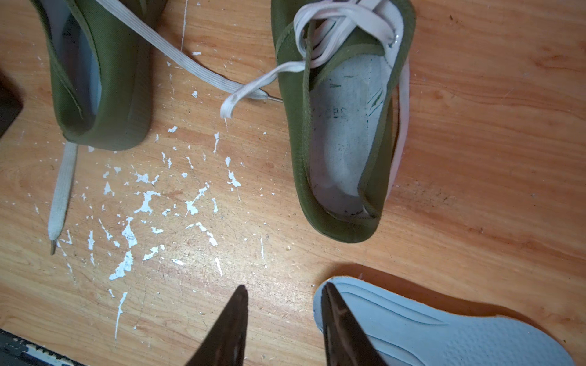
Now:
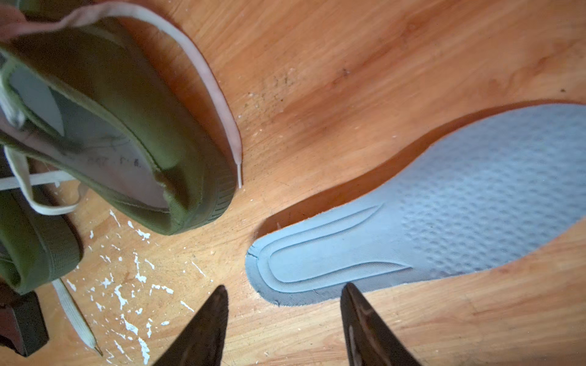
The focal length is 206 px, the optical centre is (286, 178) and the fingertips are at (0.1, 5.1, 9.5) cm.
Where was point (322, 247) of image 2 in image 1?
[386, 317]
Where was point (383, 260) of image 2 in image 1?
[419, 357]
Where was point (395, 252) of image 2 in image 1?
[430, 358]
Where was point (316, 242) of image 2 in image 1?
[385, 311]
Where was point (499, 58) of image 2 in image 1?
[552, 300]
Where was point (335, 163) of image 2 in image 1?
[432, 272]
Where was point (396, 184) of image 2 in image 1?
[464, 320]
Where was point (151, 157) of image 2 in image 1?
[369, 179]
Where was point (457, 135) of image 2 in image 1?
[513, 322]
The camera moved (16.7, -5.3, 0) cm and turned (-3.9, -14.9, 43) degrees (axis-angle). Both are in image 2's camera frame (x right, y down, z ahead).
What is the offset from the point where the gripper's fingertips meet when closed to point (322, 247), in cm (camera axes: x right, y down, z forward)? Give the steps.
Same point in image 1: (386, 317)
Lens distortion: small
Corrected for the turn = (386, 317) rotated by (3.9, 14.9, -43) degrees = (540, 182)
Parallax in x = 540 - 322 = 218 px
Pixels from centre = 540 - 286 = 254 px
Depth = (focal length * move right - pixels from centre * move ahead) / parallax = (206 * 16.7 - 254 * 0) / 218 = (3440.2 - 0) / 218 = 3440.2 / 218 = 15.8 cm
Right of the camera ≈ 2.7 cm
Down from the camera ≈ 4.9 cm
Offset = (right, down, depth) - fingertips = (2.7, 4.9, 15.8) - (0.1, 5.1, 9.5) = (2.6, -0.2, 6.3) cm
Between the fingers? no
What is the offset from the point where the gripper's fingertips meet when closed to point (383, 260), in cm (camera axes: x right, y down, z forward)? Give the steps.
Same point in image 1: (419, 357)
Lens distortion: small
Corrected for the turn = (419, 357) rotated by (3.9, 14.9, -43) degrees = (621, 192)
Parallax in x = 621 - 383 = 238 px
Pixels from centre = 621 - 286 = 335 px
Depth = (focal length * move right - pixels from centre * move ahead) / parallax = (206 * 16.7 - 335 * 0) / 238 = (3440.2 - 0) / 238 = 3440.2 / 238 = 14.5 cm
Right of the camera ≈ 6.8 cm
Down from the camera ≈ 5.3 cm
Offset = (right, down, depth) - fingertips = (6.8, 5.3, 14.5) - (0.1, 5.1, 9.5) = (6.7, 0.2, 5.0) cm
Between the fingers? no
